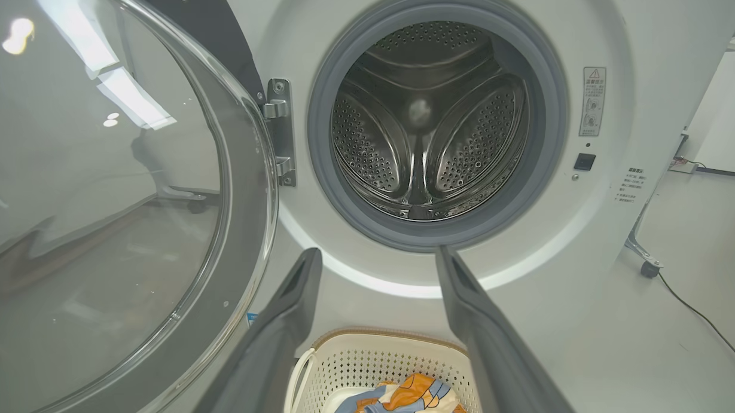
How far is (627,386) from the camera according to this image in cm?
58.1

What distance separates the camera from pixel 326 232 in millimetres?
448

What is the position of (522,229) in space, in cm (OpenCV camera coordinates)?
(22.7, 3.5, 42.8)

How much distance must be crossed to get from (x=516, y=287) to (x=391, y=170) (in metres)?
0.412

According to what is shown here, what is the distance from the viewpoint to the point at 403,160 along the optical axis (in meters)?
0.747

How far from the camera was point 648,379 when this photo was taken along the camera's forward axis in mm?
596

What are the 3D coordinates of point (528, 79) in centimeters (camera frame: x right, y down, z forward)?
(20.3, -16.1, 37.4)

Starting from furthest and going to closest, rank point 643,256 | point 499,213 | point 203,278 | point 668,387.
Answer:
point 643,256
point 668,387
point 499,213
point 203,278

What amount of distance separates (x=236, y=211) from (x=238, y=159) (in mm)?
55

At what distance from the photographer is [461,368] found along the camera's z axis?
1.575 ft

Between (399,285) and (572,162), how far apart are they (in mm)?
302

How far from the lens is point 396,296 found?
18.45 inches

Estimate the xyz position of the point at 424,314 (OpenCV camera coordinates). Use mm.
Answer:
(95, 181, 483)

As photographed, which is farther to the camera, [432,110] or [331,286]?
[432,110]

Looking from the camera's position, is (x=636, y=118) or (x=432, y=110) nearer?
(x=636, y=118)

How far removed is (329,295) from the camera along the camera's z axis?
0.477 m

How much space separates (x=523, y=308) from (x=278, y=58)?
1.658 ft

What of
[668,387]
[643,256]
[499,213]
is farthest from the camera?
[643,256]

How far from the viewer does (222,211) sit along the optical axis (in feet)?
0.956

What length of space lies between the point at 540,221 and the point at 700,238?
1.504 metres

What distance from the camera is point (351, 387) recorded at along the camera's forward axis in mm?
530

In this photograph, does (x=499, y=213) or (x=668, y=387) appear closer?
(x=499, y=213)

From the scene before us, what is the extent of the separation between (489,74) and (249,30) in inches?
20.15
